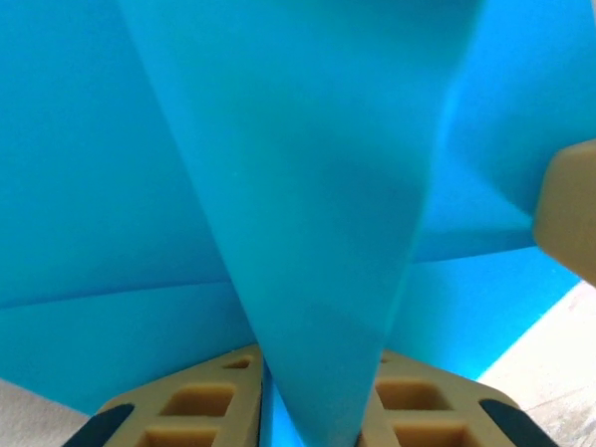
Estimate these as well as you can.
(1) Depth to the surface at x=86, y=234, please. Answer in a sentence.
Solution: I'd estimate 2.5 inches.
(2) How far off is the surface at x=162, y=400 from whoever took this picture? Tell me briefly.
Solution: Looks like 2.6 inches.
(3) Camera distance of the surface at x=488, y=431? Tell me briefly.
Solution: 2.2 inches from the camera.
